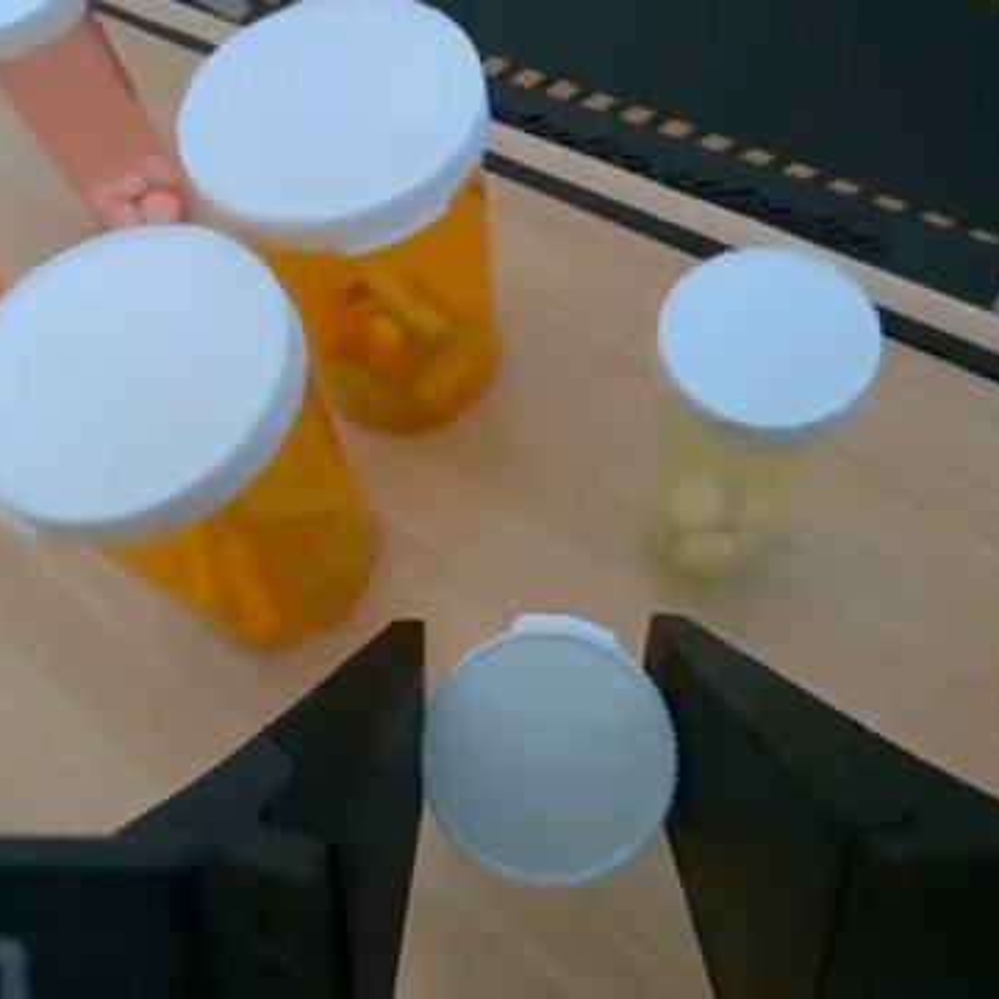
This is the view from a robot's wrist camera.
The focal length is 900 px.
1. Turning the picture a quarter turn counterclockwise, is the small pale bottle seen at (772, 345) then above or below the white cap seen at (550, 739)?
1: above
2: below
1: above
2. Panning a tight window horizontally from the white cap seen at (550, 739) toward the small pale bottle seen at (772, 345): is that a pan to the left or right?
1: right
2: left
1: right
